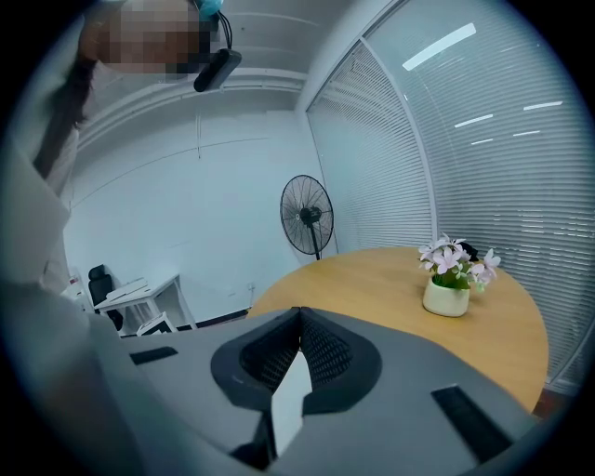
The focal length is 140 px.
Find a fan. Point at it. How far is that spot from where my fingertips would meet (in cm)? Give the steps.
Where the fingertips would meet: pixel (290, 303), depth ≈ 10.7 cm
Fan: pixel (307, 208), depth ≈ 136.5 cm
Ahead = object depth - fingertip depth = 136.5 - 10.7 = 125.8 cm
Right of the fingertips ≈ 8.8 cm
Down from the fingertips ≈ -33.7 cm
Straight-line distance = √(ahead² + right² + down²) = √(125.8² + 8.8² + (-33.7)²) = 130.5 cm
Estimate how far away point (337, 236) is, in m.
1.615
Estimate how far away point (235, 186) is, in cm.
151.2
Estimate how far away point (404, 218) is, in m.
0.818
